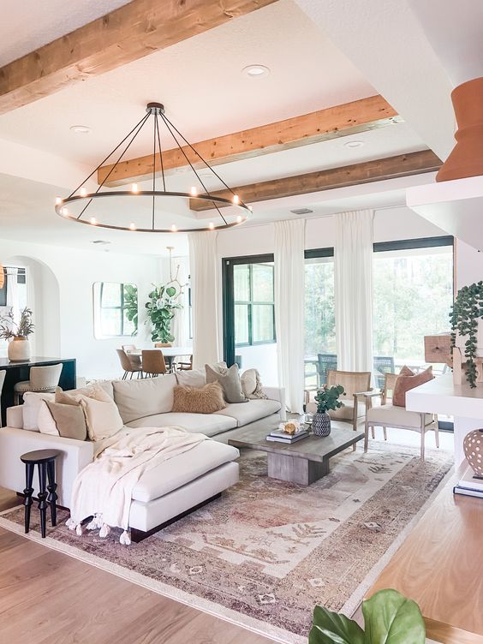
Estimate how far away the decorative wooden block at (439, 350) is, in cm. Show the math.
Opposite edges: (449, 334), (449, 367)
Physical size ≈ 17.0 cm
Apparent size = 367 - 334 = 33 px
Focal length ≈ 490 px
Distance = focal length × physical size / apparent size = 490 × 17.0 / 33 = 252.4 cm
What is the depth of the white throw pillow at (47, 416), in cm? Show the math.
Opposite edges: (42, 399), (50, 435)
Physical size ≈ 28.3 cm
Apparent size = √((50 - 42)² + (435 - 399)²) = 37 px
Distance = focal length × physical size / apparent size = 490 × 28.3 / 37 = 374.8 cm
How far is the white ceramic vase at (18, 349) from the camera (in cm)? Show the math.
Opposite edges: (18, 337), (18, 362)
Physical size ≈ 33.7 cm
Apparent size = 362 - 337 = 25 px
Distance = focal length × physical size / apparent size = 490 × 33.7 / 25 = 660.5 cm
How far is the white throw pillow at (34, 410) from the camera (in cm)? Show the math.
Opposite edges: (38, 392), (38, 431)
Physical size ≈ 31.1 cm
Apparent size = 431 - 392 = 39 px
Distance = focal length × physical size / apparent size = 490 × 31.1 / 39 = 390.7 cm
